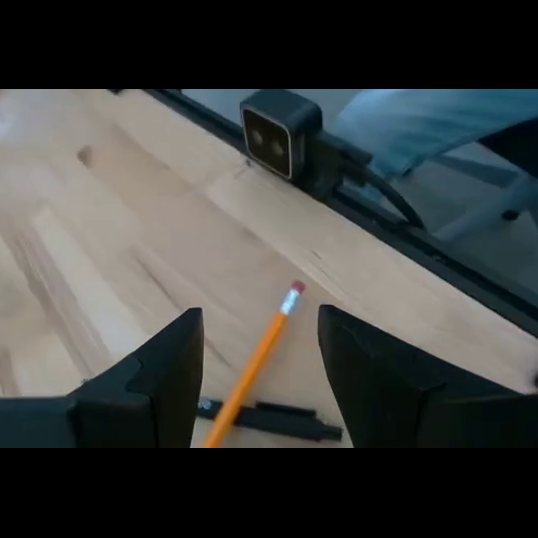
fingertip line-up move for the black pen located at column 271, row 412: right: 1 cm / down: 7 cm
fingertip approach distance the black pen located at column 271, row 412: 4 cm
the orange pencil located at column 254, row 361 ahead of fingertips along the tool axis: 5 cm
